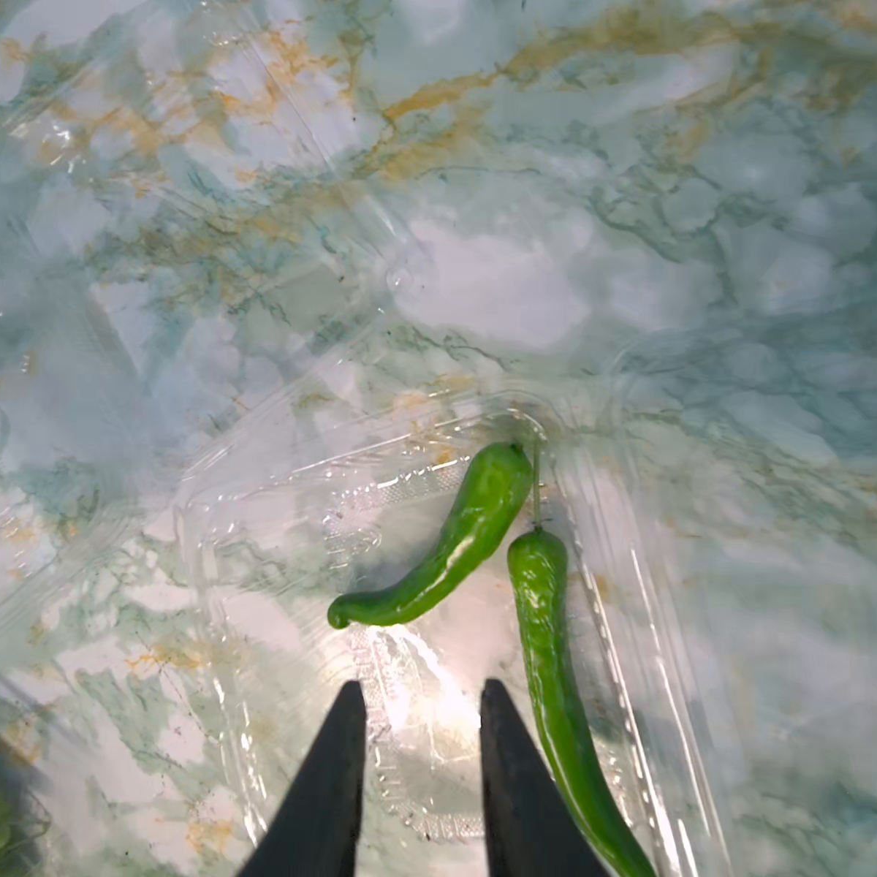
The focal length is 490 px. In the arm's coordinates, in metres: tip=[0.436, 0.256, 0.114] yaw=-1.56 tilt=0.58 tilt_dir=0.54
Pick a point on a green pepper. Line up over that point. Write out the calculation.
Green pepper: at (495, 485)
Where the gripper would land: (407, 709)
Offset right in the picture ≈ 0.006 m
Offset up in the picture ≈ 0.035 m
Picture right, in the arm's axes = (cos(yaw), sin(yaw)) = (cos(-1.56), sin(-1.56)) = (0.011, -1.000)
Picture up, in the arm's axes = (-sin(yaw), cos(yaw)) = (1.000, 0.011)
Move = offset right × picture right + offset up × picture up = 0.006 × (0.011, -1.000) + 0.035 × (1.000, 0.011) = (0.035, -0.006) m
Goal = tip + move = (0.436, 0.256) + (0.035, -0.006) = (0.471, 0.250) m
Length of the move = √(0.035² + (-0.006)²) = 0.036 m
Lined up to begin with (within 0.02 m)? 0.036 ≥ 0.02, so no
